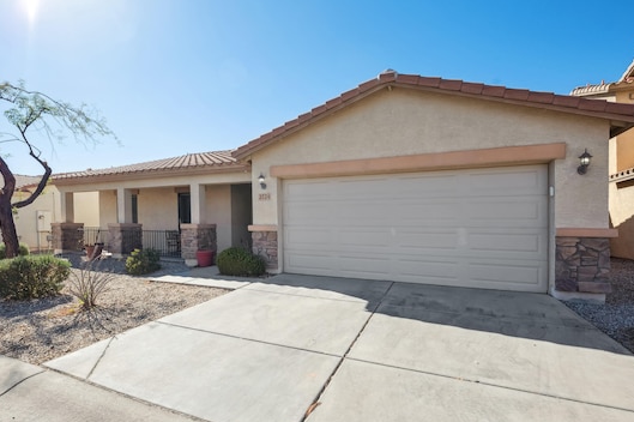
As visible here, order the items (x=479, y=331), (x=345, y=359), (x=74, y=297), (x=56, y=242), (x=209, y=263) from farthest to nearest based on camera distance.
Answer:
(x=56, y=242) → (x=209, y=263) → (x=74, y=297) → (x=479, y=331) → (x=345, y=359)

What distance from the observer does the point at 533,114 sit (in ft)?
22.3

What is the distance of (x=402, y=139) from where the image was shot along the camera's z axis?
7.66 metres

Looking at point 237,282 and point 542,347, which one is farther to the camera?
point 237,282

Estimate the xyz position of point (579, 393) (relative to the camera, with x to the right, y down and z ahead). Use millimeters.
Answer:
(2537, 1784, 3235)

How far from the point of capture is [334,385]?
130 inches

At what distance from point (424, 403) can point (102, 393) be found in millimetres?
3211

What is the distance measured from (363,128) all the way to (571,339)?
5.60 m

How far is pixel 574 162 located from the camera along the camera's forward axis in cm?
653

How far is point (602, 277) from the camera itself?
6374 millimetres

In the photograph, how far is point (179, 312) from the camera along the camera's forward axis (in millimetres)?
5766

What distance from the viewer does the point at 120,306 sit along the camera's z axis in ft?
20.0

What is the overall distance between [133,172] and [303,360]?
10.4 metres

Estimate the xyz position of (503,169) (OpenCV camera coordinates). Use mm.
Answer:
(3864, -841, 7107)

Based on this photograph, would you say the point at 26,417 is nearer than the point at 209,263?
Yes

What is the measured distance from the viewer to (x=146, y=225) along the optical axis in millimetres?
14530

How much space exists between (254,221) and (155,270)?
3.67 m

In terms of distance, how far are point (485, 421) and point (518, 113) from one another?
6111 mm

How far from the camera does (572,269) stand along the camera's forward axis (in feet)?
21.3

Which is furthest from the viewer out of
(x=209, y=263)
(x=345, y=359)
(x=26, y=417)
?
(x=209, y=263)

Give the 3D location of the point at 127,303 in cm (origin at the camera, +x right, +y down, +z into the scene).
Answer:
(-385, 189, 627)

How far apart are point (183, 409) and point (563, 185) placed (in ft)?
24.1

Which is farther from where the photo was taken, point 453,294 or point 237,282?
point 237,282
